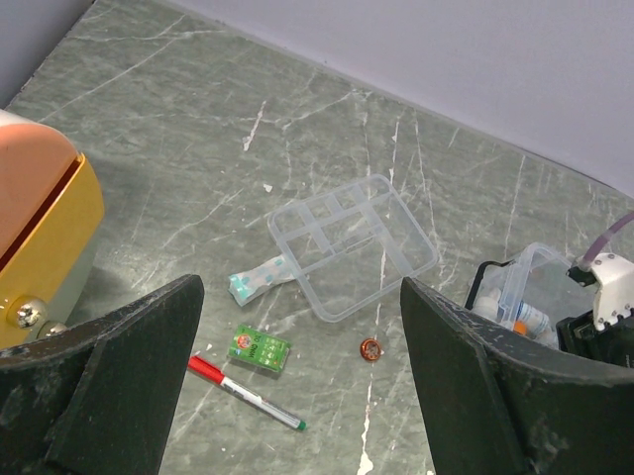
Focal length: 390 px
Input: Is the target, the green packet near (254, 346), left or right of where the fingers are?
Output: left
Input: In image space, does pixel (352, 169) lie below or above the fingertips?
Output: above
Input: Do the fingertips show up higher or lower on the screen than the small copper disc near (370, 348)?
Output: higher
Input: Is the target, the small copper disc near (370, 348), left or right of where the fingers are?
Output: right
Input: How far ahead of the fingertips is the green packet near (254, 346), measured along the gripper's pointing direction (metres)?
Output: 0.096 metres
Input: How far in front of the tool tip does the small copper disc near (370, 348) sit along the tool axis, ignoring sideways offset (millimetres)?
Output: 121 millimetres
